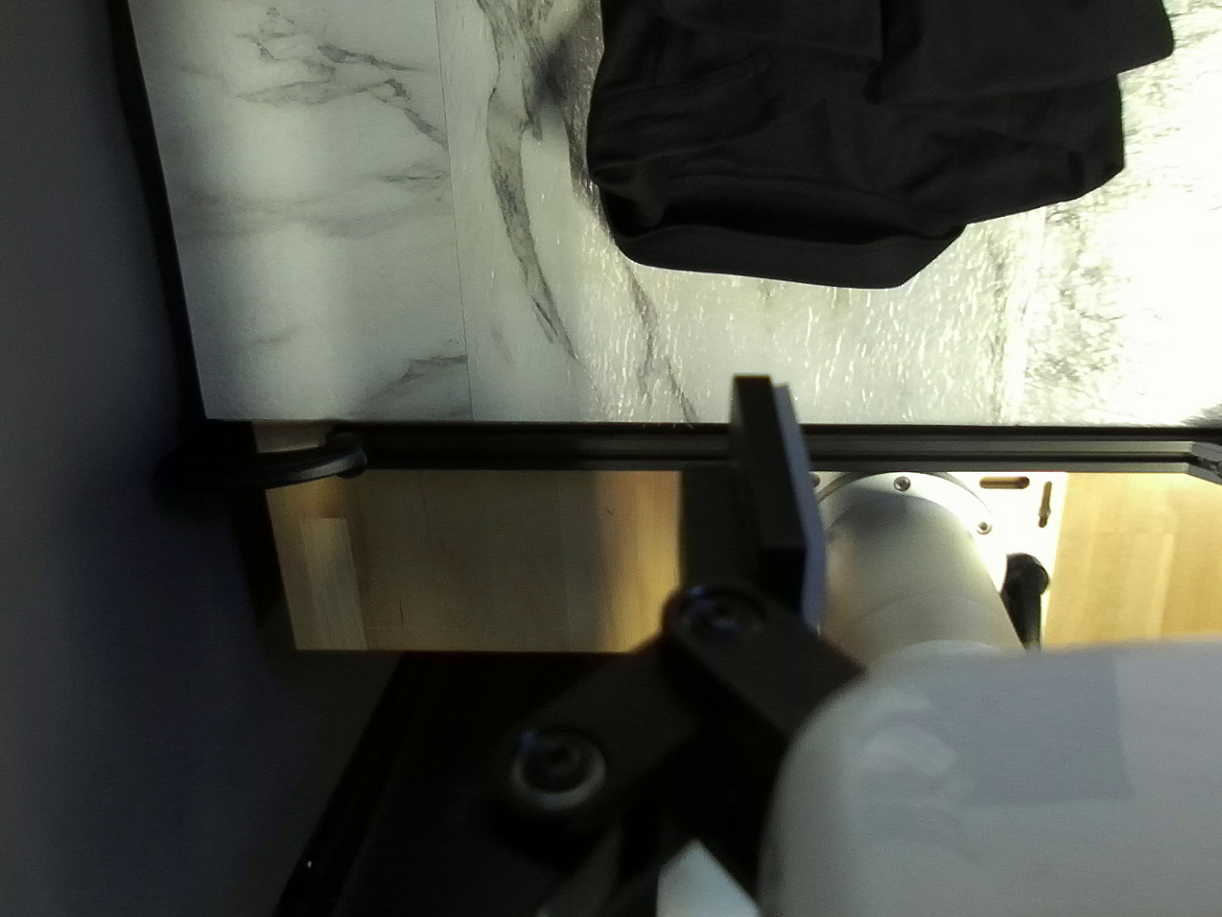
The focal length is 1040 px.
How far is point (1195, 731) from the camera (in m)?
0.070
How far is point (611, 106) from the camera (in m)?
0.484
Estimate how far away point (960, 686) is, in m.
0.075
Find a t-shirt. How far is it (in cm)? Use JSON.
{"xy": [879, 34], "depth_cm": 48.0}
